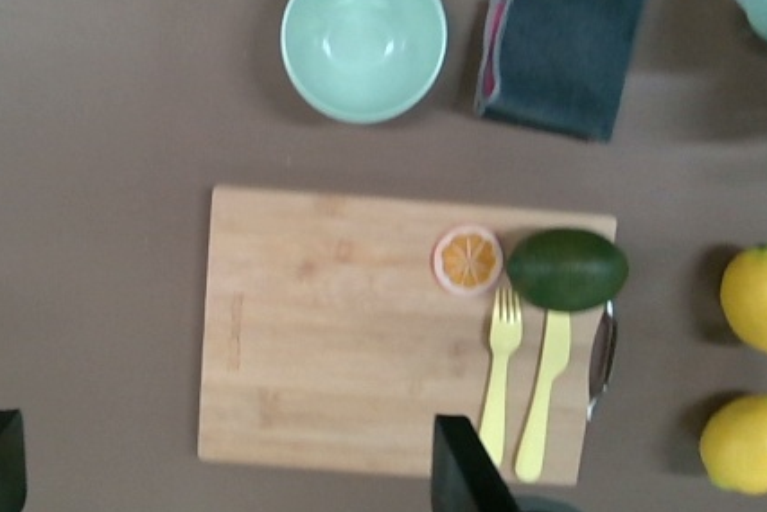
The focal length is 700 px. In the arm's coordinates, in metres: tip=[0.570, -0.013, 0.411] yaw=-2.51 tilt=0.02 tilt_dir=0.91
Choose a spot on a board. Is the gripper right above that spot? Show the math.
Board: pixel (333, 338)
Spot straight below the gripper: (274, 192)
Gap right in the image ≈ 0.047 m
Gap up in the image ≈ -0.124 m
Image right, in the arm's axes = (cos(yaw), sin(yaw)) = (cos(-2.51), sin(-2.51)) = (-0.807, -0.590)
Image up, in the arm's axes = (-sin(yaw), cos(yaw)) = (0.590, -0.807)
Move = gap right × image right + gap up × image up = 0.047 × (-0.807, -0.590) + (-0.124) × (0.590, -0.807) = (-0.111, 0.072) m
Target = tip + move = (0.570, -0.013) + (-0.111, 0.072) = (0.459, 0.059) m
Length of the move = √((-0.111)² + 0.072²) = 0.132 m
Lined up (within 0.02 m)? 0.132 ≥ 0.02, so no
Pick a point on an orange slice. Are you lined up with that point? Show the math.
Orange slice: pixel (469, 259)
Spot straight below the gripper: (274, 192)
Gap right in the image ≈ 0.157 m
Gap up in the image ≈ -0.056 m
Image right, in the arm's axes = (cos(yaw), sin(yaw)) = (cos(-2.51), sin(-2.51)) = (-0.807, -0.590)
Image up, in the arm's axes = (-sin(yaw), cos(yaw)) = (0.590, -0.807)
Move = gap right × image right + gap up × image up = 0.157 × (-0.807, -0.590) + (-0.056) × (0.590, -0.807) = (-0.160, -0.047) m
Target = tip + move = (0.570, -0.013) + (-0.160, -0.047) = (0.410, -0.060) m
Length of the move = √((-0.160)² + (-0.047)²) = 0.167 m
Lined up (within 0.02 m)? 0.167 ≥ 0.02, so no
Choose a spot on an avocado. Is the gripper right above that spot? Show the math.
Avocado: pixel (566, 266)
Spot straight below the gripper: (274, 192)
Gap right in the image ≈ 0.214 m
Gap up in the image ≈ -0.049 m
Image right, in the arm's axes = (cos(yaw), sin(yaw)) = (cos(-2.51), sin(-2.51)) = (-0.807, -0.590)
Image up, in the arm's axes = (-sin(yaw), cos(yaw)) = (0.590, -0.807)
Move = gap right × image right + gap up × image up = 0.214 × (-0.807, -0.590) + (-0.049) × (0.590, -0.807) = (-0.202, -0.087) m
Target = tip + move = (0.570, -0.013) + (-0.202, -0.087) = (0.368, -0.100) m
Length of the move = √((-0.202)² + (-0.087)²) = 0.220 m
Lined up (within 0.02 m)? 0.220 ≥ 0.02, so no
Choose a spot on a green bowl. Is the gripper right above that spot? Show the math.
Green bowl: pixel (361, 36)
Spot straight below the gripper: (274, 192)
Gap right in the image ≈ 0.069 m
Gap up in the image ≈ 0.122 m
Image right, in the arm's axes = (cos(yaw), sin(yaw)) = (cos(-2.51), sin(-2.51)) = (-0.807, -0.590)
Image up, in the arm's axes = (-sin(yaw), cos(yaw)) = (0.590, -0.807)
Move = gap right × image right + gap up × image up = 0.069 × (-0.807, -0.590) + 0.122 × (0.590, -0.807) = (0.016, -0.139) m
Target = tip + move = (0.570, -0.013) + (0.016, -0.139) = (0.586, -0.152) m
Length of the move = √(0.016² + (-0.139)²) = 0.140 m
Lined up (within 0.02 m)? 0.140 ≥ 0.02, so no
